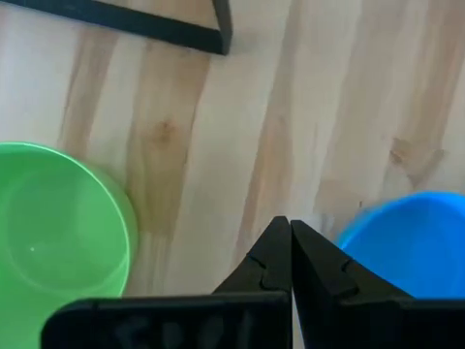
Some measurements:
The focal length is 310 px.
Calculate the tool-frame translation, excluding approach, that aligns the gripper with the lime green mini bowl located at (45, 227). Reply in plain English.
To line the gripper up with the lime green mini bowl located at (45, 227) in its own frame, it should move 159 millimetres to the left and 48 millimetres down.
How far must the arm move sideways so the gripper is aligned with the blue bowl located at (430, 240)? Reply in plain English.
The left/right displacement of the blue bowl located at (430, 240) relative to the tool tip is 105 millimetres to the right.
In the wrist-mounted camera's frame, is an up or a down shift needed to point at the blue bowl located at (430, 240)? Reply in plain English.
To point right at the blue bowl located at (430, 240), the image-frame shift for the gripper is down.
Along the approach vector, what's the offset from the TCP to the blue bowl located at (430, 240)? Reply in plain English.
The fingertips would draw level with the blue bowl located at (430, 240) after a forward move of 92 millimetres.
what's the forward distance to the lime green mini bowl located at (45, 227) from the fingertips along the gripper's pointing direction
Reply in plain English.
Along the tool axis, the lime green mini bowl located at (45, 227) sits beyond the tool tip by 89 millimetres.
